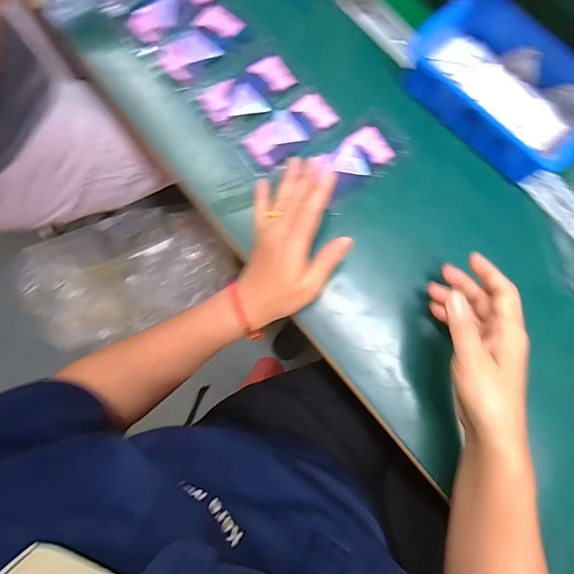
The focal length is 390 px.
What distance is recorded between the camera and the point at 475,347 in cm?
28.7

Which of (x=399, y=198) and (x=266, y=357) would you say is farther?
(x=266, y=357)

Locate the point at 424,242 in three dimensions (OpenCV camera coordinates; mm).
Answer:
(157, -51, 417)

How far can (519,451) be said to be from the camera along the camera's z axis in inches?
10.99

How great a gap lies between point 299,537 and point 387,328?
8.23 inches

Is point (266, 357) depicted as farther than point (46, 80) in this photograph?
Yes

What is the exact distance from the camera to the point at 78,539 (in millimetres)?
195

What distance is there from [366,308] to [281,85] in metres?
0.278

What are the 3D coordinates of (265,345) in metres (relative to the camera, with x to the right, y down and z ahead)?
(-0.051, 0.158, 1.111)

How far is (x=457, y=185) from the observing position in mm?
407

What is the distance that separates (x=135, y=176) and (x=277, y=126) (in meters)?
0.346

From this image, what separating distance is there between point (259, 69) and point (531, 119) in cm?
31.6

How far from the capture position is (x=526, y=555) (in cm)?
29.3

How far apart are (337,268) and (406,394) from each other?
15.1 cm

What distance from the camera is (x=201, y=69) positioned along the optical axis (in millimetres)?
453

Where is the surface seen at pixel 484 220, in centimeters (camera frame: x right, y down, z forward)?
(22.2, -7.5, 40.3)

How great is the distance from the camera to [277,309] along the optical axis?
37.1cm

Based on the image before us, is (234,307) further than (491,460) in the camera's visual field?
Yes

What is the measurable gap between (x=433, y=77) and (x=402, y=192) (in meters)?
0.127

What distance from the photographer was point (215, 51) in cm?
45.1

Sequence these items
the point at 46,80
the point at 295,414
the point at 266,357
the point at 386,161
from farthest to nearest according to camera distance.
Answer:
the point at 266,357 > the point at 46,80 > the point at 295,414 > the point at 386,161

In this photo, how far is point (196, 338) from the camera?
38.1 centimetres

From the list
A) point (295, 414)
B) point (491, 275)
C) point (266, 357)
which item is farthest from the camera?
point (266, 357)
